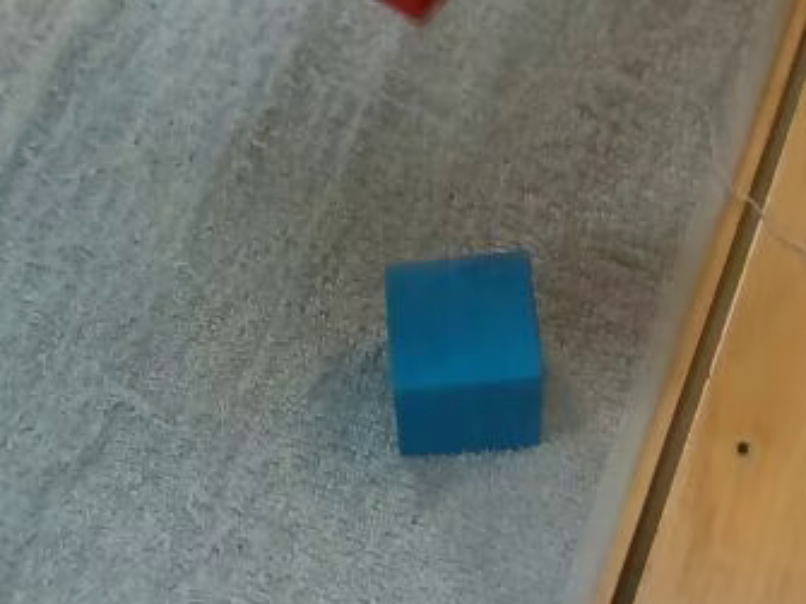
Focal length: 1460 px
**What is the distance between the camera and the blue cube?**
388 mm

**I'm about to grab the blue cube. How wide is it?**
39 mm

